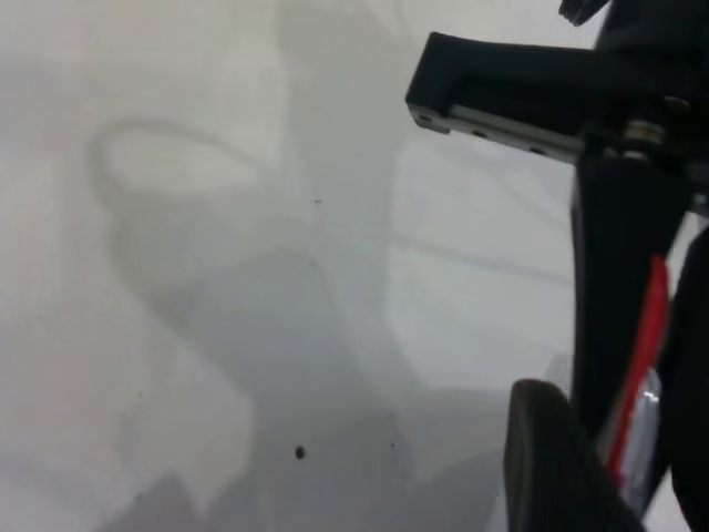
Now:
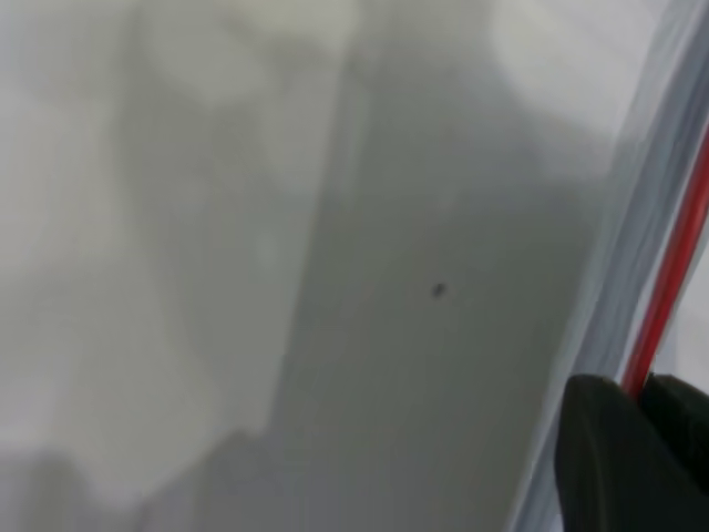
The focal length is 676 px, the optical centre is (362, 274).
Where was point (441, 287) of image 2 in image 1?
[303, 449]
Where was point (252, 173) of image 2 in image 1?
[64, 364]
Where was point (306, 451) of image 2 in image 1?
out of view
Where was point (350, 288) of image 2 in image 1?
[188, 477]
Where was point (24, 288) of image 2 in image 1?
out of view
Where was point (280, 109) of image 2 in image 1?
[102, 283]
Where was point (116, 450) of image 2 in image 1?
out of view
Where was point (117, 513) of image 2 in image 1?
out of view
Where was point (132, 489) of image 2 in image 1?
out of view
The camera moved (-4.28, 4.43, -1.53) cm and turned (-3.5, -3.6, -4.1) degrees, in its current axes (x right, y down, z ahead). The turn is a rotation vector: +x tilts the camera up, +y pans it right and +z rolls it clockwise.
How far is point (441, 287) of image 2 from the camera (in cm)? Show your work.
Same point in image 1: (303, 449)
Lens distortion: small
Without the rotation = (303, 449) rotated by (3.5, 3.6, 4.1) degrees = (335, 402)
Shift in y = 402 − 287 = 115 px
Pixels from centre = 402 − 274 = 128 px
Depth = (focal length × move down − pixels from centre × move ahead) / shift = (676 × 4.43 − 128 × (-1.53)) / 115 = (2994.68 − (-195.84)) / 115 = 3190.52 / 115 = 27.7 cm
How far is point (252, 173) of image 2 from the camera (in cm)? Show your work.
Same point in image 1: (64, 364)
Lens distortion: small
Without the rotation = (64, 364) rotated by (3.5, 3.6, 4.1) degrees = (111, 301)
Shift in x = 111 − 252 = -141 px
Pixels from centre = 111 − 362 = -251 px
Depth = (focal length × move right − pixels from centre × move ahead) / shift = (676 × (-4.28) − (-251) × (-1.53)) / (-141) = (-2893.28 − 384.03) / (-141) = -3277.31 / (-141) = 23.2 cm
